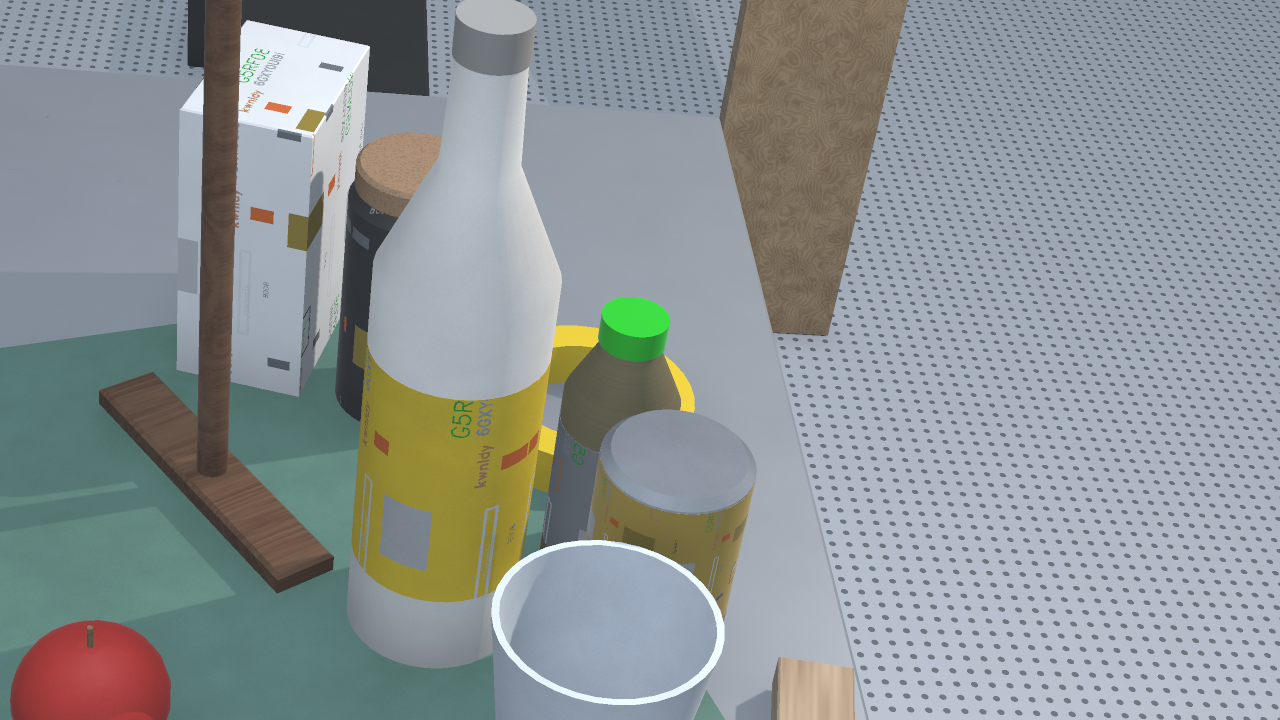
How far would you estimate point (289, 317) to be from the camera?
1.025 metres

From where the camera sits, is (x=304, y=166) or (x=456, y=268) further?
(x=304, y=166)

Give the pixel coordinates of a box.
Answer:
[278,203]

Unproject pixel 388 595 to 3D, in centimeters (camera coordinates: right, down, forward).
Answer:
(-10.8, 10.1, 89.5)

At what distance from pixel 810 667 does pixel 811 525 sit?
0.123 m

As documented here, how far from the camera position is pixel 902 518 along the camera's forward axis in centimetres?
240.8

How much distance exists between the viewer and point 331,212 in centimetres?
103.6

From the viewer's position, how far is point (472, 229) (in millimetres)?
797

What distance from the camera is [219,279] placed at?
91.1 centimetres

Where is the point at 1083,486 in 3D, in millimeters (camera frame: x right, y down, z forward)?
(534, 152, 2504)

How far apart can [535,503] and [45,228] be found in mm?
337

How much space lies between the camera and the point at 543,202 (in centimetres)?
123.7

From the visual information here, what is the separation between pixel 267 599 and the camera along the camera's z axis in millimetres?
935

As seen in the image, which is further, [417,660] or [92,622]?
[417,660]

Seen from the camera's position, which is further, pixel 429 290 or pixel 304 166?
pixel 304 166

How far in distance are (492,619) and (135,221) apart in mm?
467

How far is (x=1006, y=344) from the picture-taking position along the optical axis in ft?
8.943

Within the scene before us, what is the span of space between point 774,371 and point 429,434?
0.335 meters
